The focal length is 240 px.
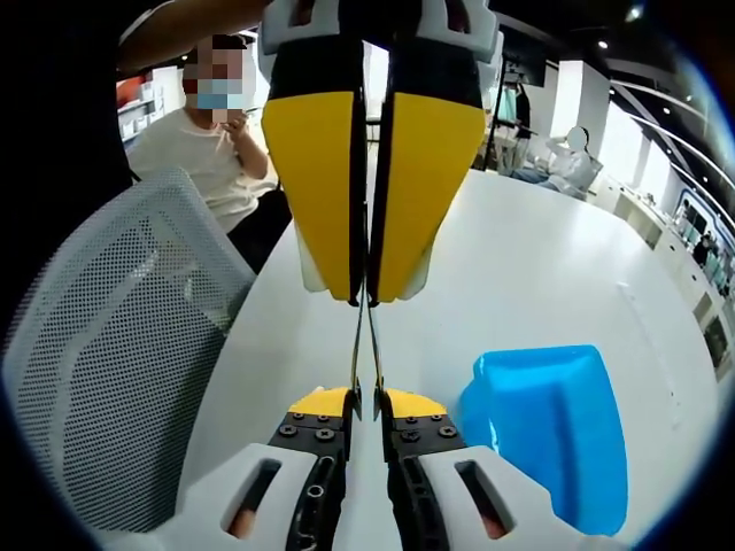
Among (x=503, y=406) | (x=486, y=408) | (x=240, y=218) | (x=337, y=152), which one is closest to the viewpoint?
(x=337, y=152)

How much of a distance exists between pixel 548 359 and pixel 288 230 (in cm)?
33.3

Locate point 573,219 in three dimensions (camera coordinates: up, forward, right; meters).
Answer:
(0.152, 0.434, 0.507)

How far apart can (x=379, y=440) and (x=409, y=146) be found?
6.48 inches

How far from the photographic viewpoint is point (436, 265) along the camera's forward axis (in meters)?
0.273

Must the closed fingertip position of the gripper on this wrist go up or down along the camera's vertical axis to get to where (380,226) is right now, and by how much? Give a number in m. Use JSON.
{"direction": "up", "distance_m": 0.073}

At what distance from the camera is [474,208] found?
400 mm

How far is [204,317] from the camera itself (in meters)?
0.195

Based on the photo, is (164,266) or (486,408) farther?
(164,266)

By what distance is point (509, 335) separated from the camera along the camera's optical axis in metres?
0.202

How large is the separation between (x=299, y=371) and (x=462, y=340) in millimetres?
140

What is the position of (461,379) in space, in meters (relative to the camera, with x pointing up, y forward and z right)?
(-0.078, 0.172, 0.072)

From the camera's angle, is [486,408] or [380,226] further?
[486,408]

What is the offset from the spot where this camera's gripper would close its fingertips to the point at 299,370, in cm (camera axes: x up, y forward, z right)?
(-0.8, 5.0, -6.0)

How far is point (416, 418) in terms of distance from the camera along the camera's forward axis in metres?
0.077

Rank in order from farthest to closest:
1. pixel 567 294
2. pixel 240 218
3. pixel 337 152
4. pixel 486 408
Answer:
1. pixel 240 218
2. pixel 567 294
3. pixel 486 408
4. pixel 337 152

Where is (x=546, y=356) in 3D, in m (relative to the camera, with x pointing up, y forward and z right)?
(-0.052, 0.128, 0.120)

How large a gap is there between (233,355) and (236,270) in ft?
0.312

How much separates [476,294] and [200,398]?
0.297 metres

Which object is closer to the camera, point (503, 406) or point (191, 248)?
point (503, 406)

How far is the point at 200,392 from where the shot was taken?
0.552 ft

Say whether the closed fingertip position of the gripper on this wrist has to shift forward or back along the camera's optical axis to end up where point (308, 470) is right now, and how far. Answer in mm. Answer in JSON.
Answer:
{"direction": "back", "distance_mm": 78}

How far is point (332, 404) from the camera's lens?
8.7cm

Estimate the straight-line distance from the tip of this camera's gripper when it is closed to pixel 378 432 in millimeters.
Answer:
45

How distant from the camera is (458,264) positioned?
0.277 m

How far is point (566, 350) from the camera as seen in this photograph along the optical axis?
0.128m

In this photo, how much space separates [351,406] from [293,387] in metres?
0.091
